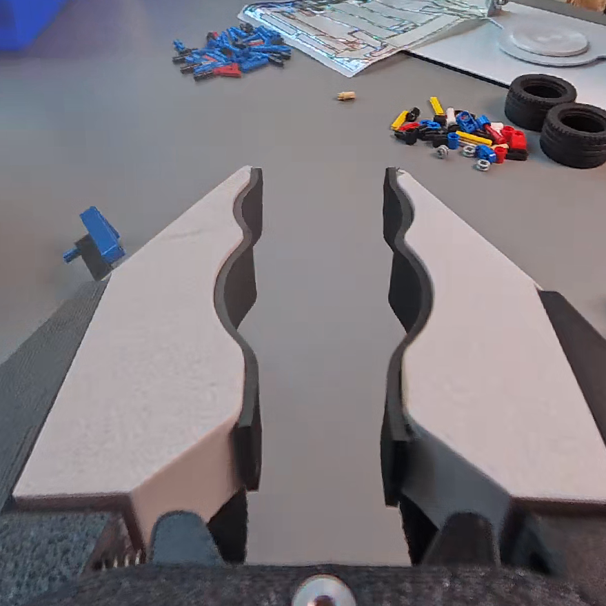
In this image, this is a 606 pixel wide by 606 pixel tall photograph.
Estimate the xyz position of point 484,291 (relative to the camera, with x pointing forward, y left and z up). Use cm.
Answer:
(9.2, -3.1, 0.2)

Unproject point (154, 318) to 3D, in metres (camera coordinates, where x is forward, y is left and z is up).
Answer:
(0.089, 0.023, -0.002)

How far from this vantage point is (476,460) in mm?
69

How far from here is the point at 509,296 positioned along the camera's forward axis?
92 mm

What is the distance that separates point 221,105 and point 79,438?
346 millimetres

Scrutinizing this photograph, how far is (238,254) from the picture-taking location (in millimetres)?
102

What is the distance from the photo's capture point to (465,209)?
297 millimetres

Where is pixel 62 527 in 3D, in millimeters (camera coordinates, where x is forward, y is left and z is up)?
(65, 26, -24)

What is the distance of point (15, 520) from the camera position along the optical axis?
66 millimetres

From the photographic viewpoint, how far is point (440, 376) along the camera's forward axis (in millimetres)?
79

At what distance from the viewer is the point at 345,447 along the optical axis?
209mm

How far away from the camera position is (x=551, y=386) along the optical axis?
77 mm

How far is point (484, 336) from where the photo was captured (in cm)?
8.4
